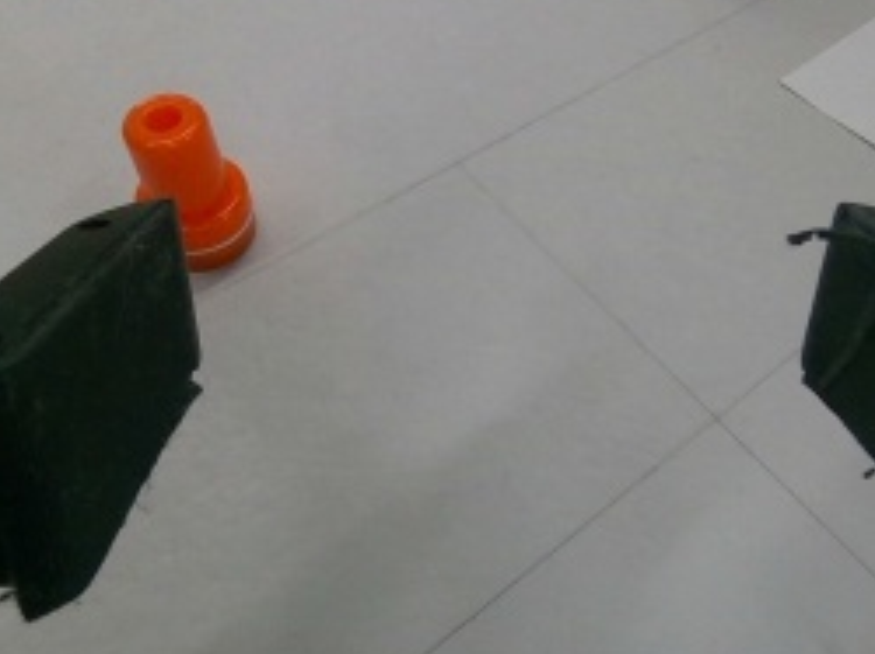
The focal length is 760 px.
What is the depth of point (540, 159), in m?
0.203
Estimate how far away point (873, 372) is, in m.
0.086
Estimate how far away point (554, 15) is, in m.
0.236
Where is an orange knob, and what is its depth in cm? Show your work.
Pixel: (187, 173)
Opposite edges: (140, 103), (235, 258)
Size in the image = sqrt((235 - 140)^2 + (258 - 103)^2) = 182 px
Physical size: about 4.0 cm
Distance = focal length * physical size / size in the image = 760 * 4.0 / 182 = 16.7 cm
